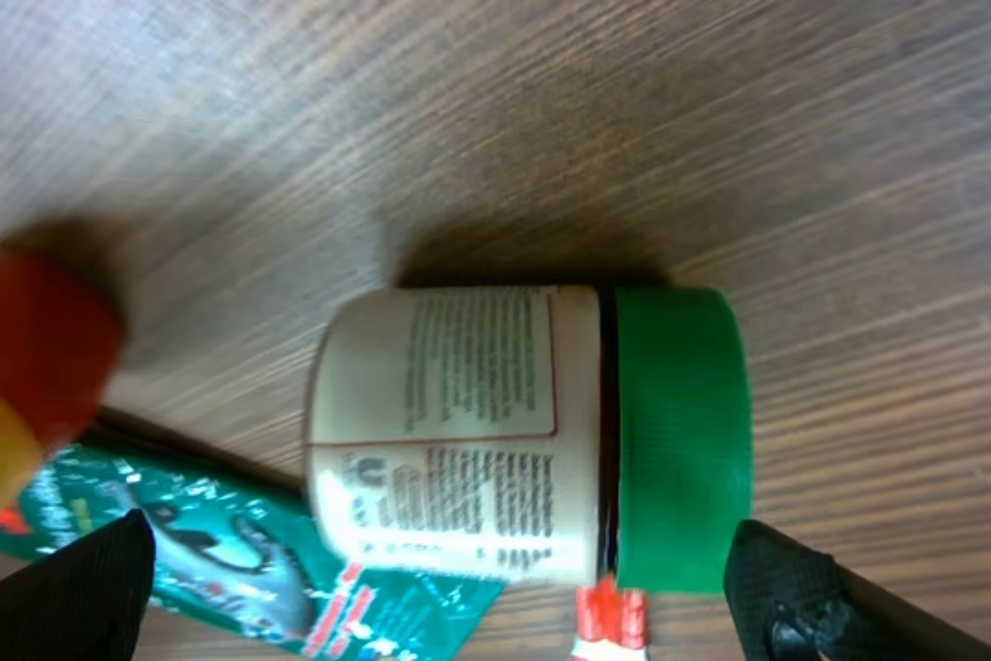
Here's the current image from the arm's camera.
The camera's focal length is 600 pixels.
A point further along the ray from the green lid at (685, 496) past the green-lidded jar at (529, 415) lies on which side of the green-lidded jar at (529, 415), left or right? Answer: left
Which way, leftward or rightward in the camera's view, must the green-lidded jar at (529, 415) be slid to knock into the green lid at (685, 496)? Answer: rightward
